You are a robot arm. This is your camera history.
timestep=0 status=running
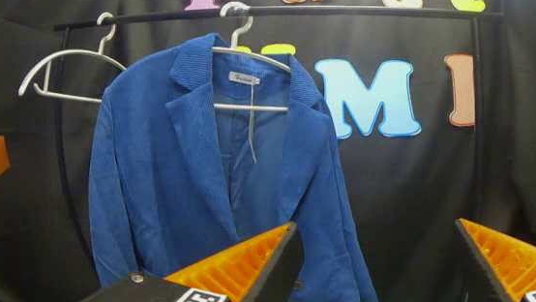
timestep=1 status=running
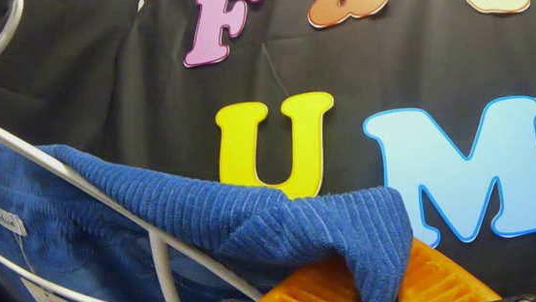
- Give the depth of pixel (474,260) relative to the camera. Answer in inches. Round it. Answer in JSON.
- {"value_in": 16}
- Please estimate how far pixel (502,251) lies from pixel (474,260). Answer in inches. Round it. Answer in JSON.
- {"value_in": 2}
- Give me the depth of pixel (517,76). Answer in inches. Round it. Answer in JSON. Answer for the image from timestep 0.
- {"value_in": 32}
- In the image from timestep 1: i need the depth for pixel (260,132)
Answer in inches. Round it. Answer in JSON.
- {"value_in": 28}
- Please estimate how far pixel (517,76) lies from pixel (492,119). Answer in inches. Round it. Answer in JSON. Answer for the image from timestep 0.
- {"value_in": 8}
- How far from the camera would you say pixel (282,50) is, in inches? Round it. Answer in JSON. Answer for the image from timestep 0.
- {"value_in": 42}
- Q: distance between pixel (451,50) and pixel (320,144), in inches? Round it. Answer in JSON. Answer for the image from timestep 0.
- {"value_in": 31}
